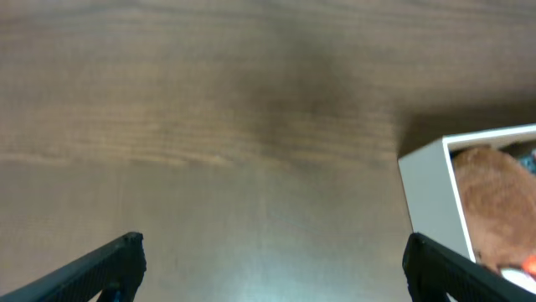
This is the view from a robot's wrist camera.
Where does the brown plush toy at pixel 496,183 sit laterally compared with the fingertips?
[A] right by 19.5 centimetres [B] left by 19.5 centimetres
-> A
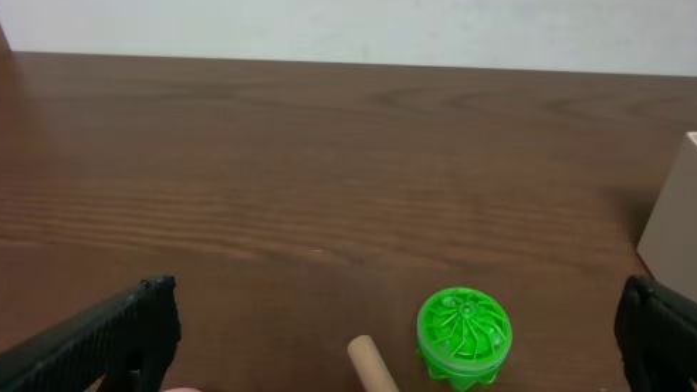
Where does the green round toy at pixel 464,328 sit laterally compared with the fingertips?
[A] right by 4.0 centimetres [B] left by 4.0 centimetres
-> A
